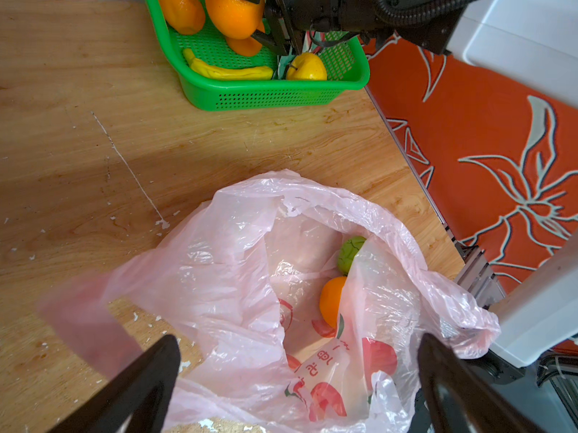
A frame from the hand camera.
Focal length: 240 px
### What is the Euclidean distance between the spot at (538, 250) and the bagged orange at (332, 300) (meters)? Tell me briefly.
The distance from the spot at (538, 250) to the bagged orange at (332, 300) is 0.531m.

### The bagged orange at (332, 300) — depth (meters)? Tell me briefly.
The depth of the bagged orange at (332, 300) is 0.359m.

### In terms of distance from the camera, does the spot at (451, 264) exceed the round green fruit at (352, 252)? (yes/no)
yes

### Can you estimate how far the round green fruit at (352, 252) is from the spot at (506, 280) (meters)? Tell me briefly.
Going straight from the spot at (506, 280) to the round green fruit at (352, 252) covers 0.520m.

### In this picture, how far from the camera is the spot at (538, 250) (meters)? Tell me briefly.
The range from the camera to the spot at (538, 250) is 0.536m.

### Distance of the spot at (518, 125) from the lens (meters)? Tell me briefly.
The distance from the camera to the spot at (518, 125) is 0.485m.

